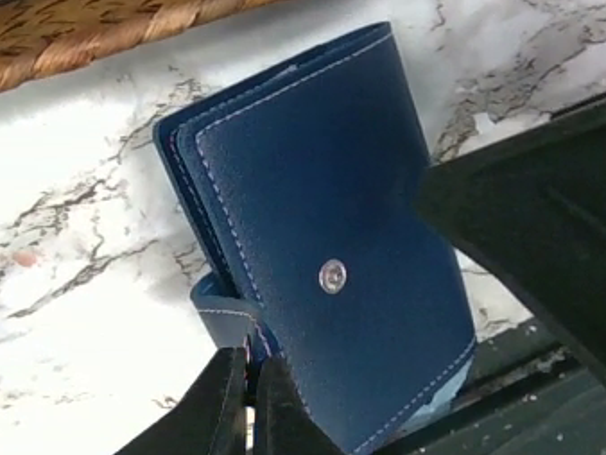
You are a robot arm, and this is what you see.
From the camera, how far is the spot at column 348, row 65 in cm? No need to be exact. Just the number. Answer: 18
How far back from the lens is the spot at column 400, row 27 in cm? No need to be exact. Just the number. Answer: 21
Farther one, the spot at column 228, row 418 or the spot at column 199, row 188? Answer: spot at column 199, row 188
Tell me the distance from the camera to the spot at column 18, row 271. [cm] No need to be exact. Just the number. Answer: 20
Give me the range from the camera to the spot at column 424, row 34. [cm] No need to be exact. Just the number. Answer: 21
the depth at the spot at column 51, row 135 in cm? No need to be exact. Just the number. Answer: 19
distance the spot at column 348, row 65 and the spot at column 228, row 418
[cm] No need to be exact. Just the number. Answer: 10
